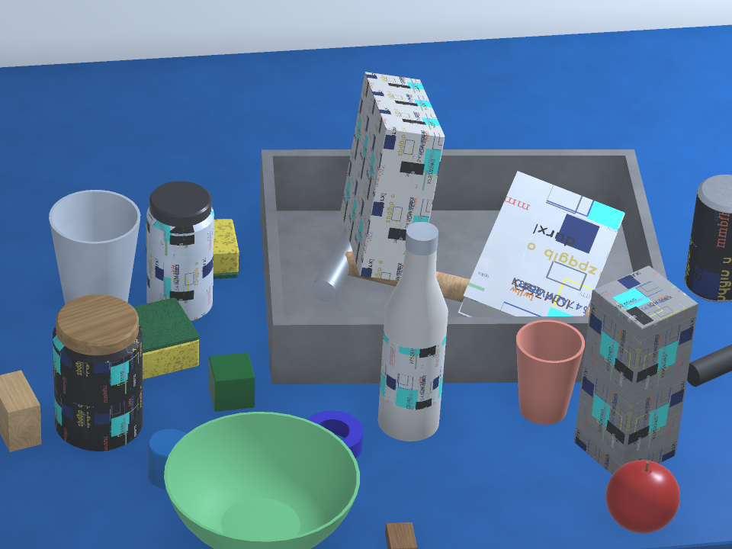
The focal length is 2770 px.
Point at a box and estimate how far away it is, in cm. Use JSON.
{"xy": [390, 171], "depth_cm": 271.1}
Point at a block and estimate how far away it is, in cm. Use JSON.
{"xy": [19, 412], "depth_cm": 262.0}
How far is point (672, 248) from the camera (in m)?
2.954
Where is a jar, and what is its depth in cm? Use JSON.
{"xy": [181, 246], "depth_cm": 274.8}
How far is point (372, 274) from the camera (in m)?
2.743
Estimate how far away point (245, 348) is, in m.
2.785
